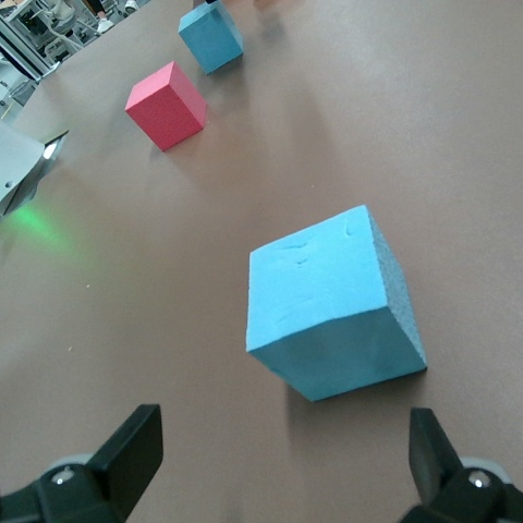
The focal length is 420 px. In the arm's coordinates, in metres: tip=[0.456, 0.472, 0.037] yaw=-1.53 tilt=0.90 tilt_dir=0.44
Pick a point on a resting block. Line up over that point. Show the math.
Resting block: pixel (332, 327)
Where the gripper would land: (337, 446)
Error right in the picture: about 0.023 m
Error up in the picture: about 0.029 m
Picture right, in the arm's axes = (cos(yaw), sin(yaw)) = (cos(-1.53), sin(-1.53)) = (0.041, -0.999)
Picture up, in the arm's axes = (-sin(yaw), cos(yaw)) = (0.999, 0.041)
Move = error right * picture right + error up * picture up = 0.023 * (0.041, -0.999) + 0.029 * (0.999, 0.041) = (0.030, -0.022) m
New position = tip + move = (0.456, 0.472) + (0.030, -0.022) = (0.486, 0.450) m
Distance to move = sqrt(0.030^2 + (-0.022)^2) = 0.037 m
Lined up to begin with (within 0.02 m)? 0.037 >= 0.02, so no
